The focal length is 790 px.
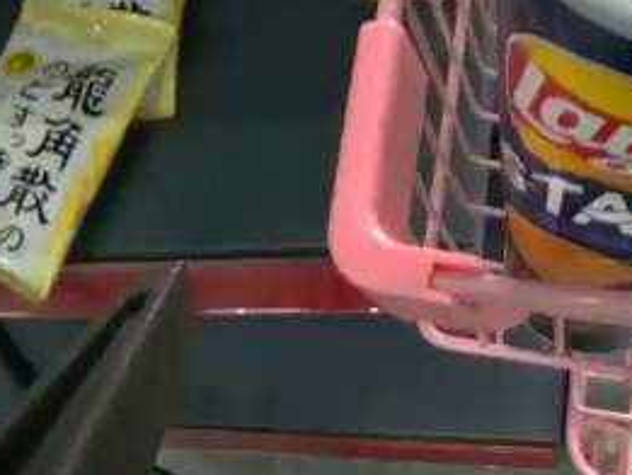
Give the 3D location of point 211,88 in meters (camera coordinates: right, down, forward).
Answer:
(-0.064, -0.093, 0.536)

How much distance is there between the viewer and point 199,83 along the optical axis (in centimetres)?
54.2

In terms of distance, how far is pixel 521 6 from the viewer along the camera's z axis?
12.4 centimetres

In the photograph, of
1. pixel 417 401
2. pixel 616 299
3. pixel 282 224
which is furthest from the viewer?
pixel 417 401

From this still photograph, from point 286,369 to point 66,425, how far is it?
80.8cm

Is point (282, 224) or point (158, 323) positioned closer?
point (158, 323)

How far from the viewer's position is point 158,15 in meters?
0.551

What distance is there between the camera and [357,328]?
0.866 metres

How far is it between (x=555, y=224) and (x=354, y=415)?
0.690 metres

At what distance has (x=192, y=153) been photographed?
523mm

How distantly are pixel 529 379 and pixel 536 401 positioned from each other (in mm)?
23

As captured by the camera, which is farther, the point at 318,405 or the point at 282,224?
the point at 318,405

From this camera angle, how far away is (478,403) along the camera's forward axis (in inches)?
30.83

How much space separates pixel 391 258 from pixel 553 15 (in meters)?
0.090

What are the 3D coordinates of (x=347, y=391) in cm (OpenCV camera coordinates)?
(3.4, 16.7, 84.9)

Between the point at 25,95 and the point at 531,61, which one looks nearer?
the point at 531,61

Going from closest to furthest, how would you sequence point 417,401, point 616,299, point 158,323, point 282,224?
1. point 158,323
2. point 616,299
3. point 282,224
4. point 417,401

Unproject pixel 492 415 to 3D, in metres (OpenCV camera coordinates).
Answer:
(0.177, 0.180, 0.773)

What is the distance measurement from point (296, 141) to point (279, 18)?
0.091 m

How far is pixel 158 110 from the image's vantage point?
54.1 cm

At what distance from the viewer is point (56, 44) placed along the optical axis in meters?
0.575

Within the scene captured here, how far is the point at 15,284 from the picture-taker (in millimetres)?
519

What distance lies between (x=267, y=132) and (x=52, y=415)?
42.3cm
